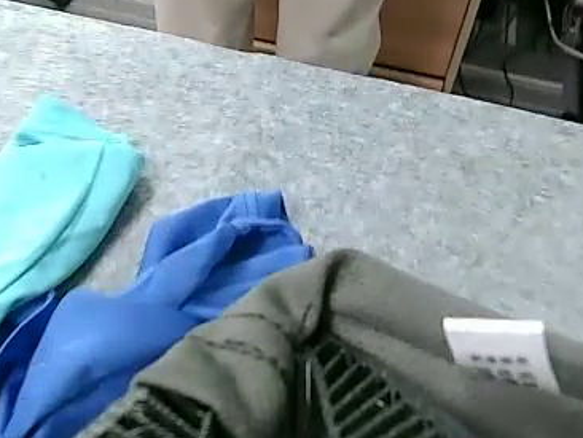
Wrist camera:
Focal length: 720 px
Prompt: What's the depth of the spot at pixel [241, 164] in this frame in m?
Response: It's roughly 0.467 m from the lens.

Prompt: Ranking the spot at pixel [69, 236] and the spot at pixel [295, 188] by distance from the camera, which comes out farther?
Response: The more distant is the spot at pixel [295, 188].

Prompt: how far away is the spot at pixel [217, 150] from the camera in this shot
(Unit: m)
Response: 0.474 m from the camera.

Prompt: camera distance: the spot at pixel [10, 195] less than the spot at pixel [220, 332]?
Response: No.

